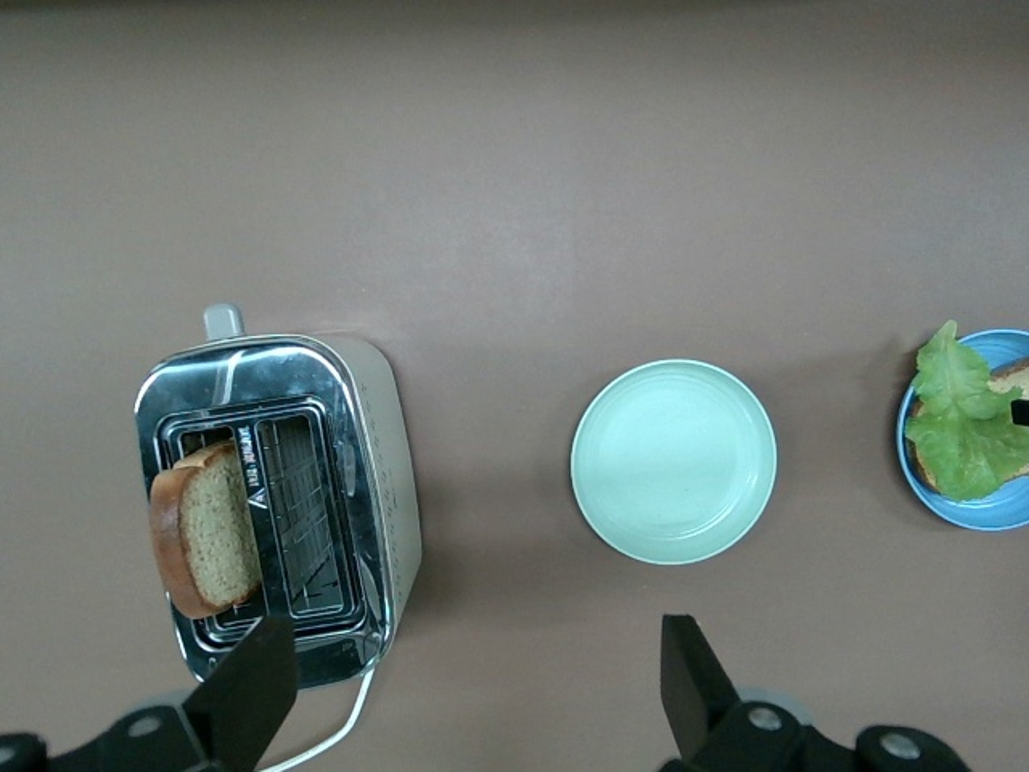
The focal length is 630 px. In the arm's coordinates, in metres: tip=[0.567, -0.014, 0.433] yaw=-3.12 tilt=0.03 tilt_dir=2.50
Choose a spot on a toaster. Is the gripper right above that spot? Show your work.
Toaster: pixel (309, 406)
Going straight down, the gripper lands at: (499, 409)
Offset right in the image ~ -0.123 m
Offset up in the image ~ 0.029 m
Image right, in the arm's axes = (cos(yaw), sin(yaw)) = (cos(-3.12), sin(-3.12)) = (-1.000, -0.022)
Image up, in the arm's axes = (-sin(yaw), cos(yaw)) = (0.022, -1.000)
Move = offset right * image right + offset up * image up = -0.123 * (-1.000, -0.022) + 0.029 * (0.022, -1.000) = (0.124, -0.026) m
Target = tip + move = (0.567, -0.014) + (0.124, -0.026) = (0.691, -0.040) m
Length of the move = sqrt(0.124**2 + (-0.026)**2) = 0.127 m
Lined up (within 0.02 m)? 0.127 >= 0.02, so no
